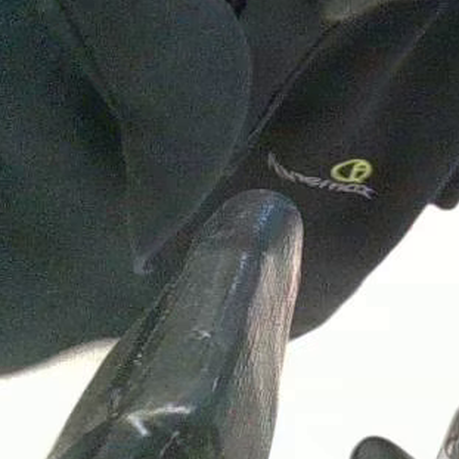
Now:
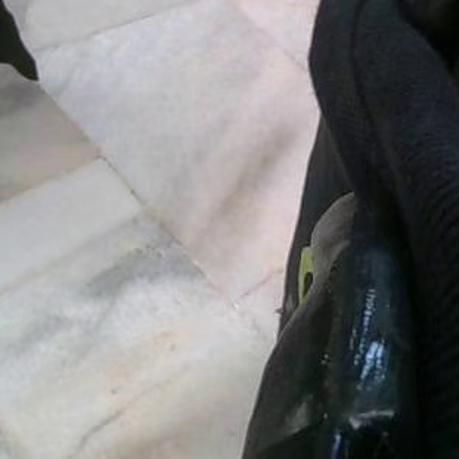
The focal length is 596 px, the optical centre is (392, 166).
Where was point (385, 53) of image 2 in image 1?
moved
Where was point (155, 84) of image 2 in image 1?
hidden
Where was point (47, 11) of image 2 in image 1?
out of view
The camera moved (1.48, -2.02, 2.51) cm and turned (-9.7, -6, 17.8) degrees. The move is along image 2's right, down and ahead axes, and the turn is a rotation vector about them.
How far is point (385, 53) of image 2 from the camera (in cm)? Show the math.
In image 1: it moved, so can't triangulate
Estimated depth ~ 8.7 cm
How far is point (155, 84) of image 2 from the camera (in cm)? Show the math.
In image 1: hidden, so can't triangulate
Estimated depth ~ 92.4 cm
